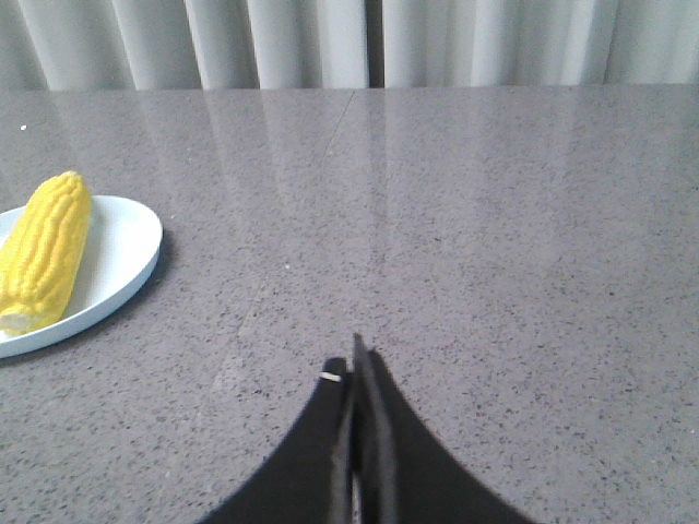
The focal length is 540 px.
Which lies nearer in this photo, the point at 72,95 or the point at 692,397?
the point at 692,397

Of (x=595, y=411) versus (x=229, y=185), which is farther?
(x=229, y=185)

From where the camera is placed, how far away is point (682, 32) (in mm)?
639

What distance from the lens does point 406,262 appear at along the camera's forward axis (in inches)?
15.61

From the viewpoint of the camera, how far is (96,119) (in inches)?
27.74

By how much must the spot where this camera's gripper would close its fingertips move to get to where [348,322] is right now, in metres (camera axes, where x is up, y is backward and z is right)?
(-0.015, -0.230, -0.001)

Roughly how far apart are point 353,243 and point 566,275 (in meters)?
0.156

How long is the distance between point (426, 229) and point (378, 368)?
1.093ft

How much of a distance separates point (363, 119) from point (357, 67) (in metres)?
0.127

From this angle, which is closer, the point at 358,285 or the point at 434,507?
the point at 434,507

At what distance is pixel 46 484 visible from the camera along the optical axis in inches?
10.44

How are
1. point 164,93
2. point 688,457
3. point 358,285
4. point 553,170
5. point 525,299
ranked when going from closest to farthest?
point 688,457
point 525,299
point 358,285
point 553,170
point 164,93

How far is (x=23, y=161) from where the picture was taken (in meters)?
0.608

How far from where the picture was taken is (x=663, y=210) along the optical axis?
432 millimetres

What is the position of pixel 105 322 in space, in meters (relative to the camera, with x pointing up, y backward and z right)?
(-0.049, -0.364, -0.162)

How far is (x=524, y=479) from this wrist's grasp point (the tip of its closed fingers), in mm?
172

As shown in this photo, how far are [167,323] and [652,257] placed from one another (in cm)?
33.8

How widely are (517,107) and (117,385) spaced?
52.7cm

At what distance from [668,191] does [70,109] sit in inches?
28.40

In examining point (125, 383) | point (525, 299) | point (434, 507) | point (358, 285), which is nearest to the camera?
point (434, 507)

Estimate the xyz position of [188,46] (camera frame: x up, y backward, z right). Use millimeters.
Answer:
(292, -778, -226)

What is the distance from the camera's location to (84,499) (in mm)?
257

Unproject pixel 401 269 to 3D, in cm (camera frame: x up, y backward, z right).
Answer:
(-1.4, -39.1, 4.0)

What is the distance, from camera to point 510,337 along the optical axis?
1.069ft

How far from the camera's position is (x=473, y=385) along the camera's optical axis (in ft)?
0.974

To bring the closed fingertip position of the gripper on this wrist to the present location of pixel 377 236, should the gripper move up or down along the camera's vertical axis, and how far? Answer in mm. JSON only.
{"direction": "up", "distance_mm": 42}

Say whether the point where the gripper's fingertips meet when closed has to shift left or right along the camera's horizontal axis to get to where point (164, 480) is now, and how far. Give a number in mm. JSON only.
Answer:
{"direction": "left", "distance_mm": 91}
